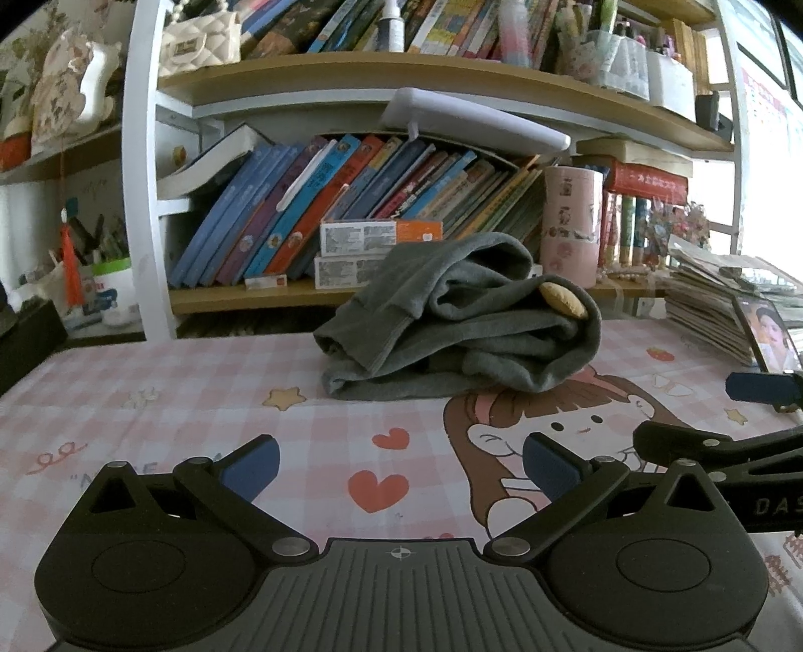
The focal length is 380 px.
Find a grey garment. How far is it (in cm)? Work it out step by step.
Pixel: (451, 321)
Edges: (452, 239), (460, 393)
Size in the image = √((460 − 452)² + (393 − 239)²) = 154 px
True size ≈ 12.3 cm
Depth = focal length × true size / size in the image = 380 × 12.3 / 154 = 30.4 cm
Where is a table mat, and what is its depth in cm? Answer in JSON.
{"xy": [200, 401], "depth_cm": 27.9}
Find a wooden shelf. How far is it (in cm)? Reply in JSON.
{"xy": [300, 296], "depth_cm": 43.2}
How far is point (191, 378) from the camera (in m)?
0.31
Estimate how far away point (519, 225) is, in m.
0.50
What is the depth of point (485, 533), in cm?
16.9
